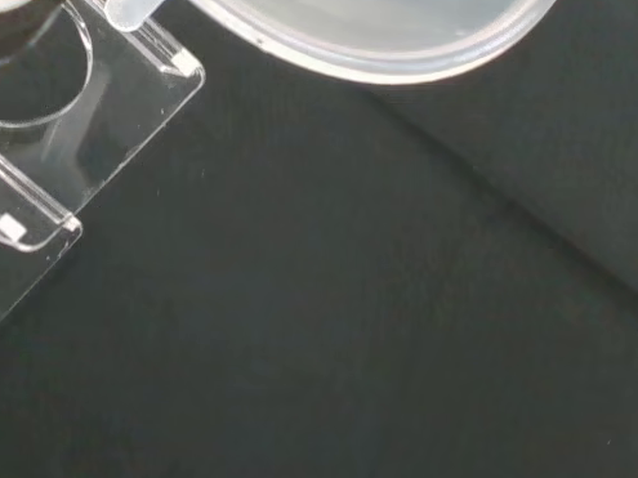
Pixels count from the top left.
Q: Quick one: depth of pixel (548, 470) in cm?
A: 49.4 cm
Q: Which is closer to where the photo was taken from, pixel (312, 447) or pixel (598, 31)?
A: pixel (312, 447)
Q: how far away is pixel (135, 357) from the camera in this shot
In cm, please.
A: 38.6 cm
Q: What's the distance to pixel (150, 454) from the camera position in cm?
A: 37.7 cm
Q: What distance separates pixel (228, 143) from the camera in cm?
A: 44.7 cm
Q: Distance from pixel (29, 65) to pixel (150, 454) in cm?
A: 20.4 cm
